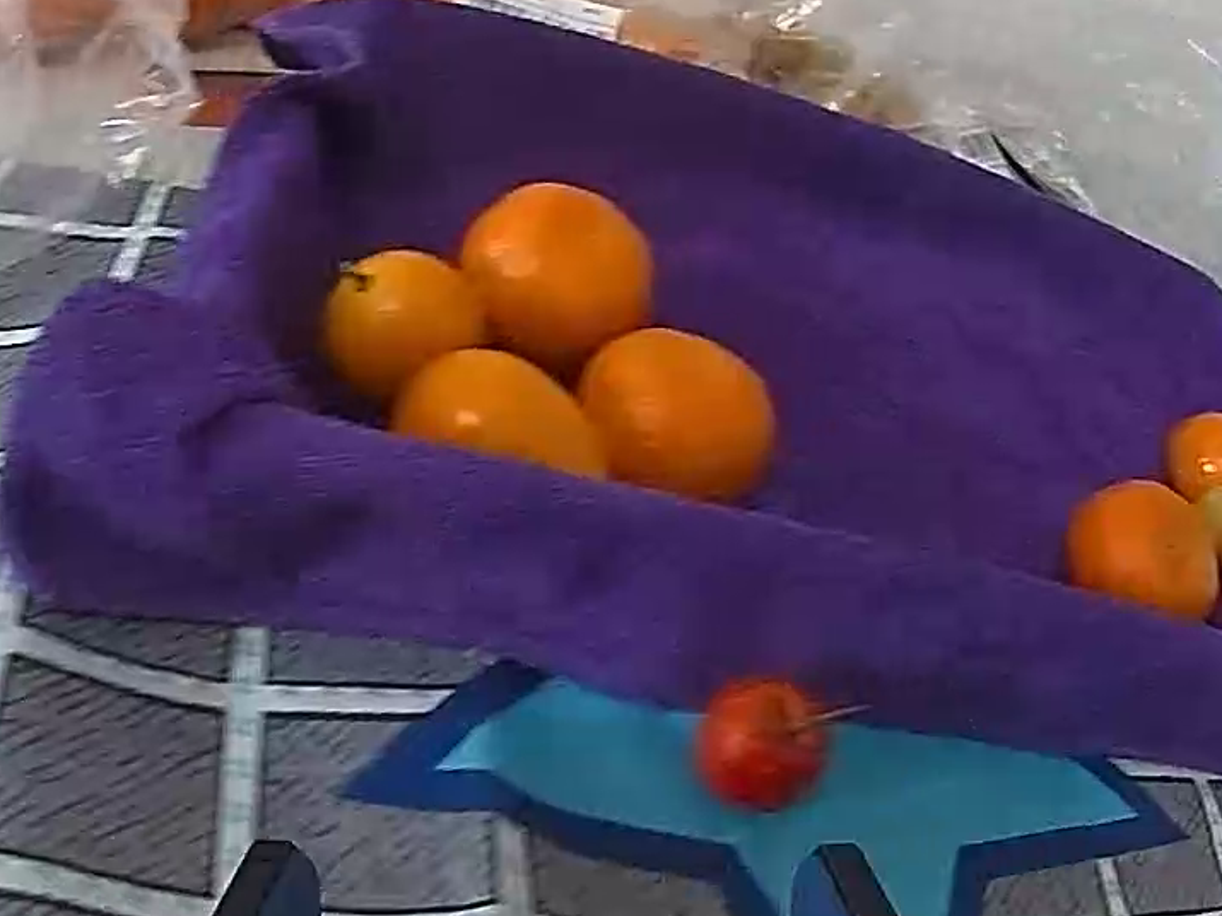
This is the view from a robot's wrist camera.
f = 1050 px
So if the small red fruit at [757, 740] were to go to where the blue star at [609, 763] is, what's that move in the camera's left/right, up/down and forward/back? left: 24 mm / down: 5 mm / forward: 9 mm
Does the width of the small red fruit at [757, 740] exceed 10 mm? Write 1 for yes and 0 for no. 1
